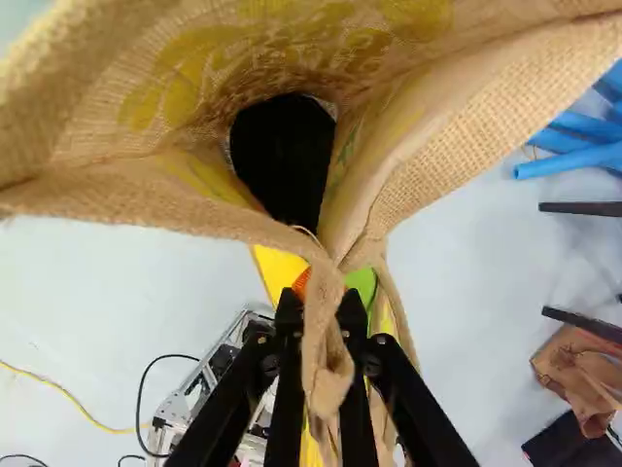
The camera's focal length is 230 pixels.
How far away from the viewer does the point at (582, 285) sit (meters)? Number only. 0.915
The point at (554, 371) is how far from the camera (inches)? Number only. 35.6
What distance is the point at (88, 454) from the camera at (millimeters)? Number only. 1051
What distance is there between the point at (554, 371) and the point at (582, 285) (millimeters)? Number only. 362
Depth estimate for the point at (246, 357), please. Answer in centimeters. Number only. 11.6
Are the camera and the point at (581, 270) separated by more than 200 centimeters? No
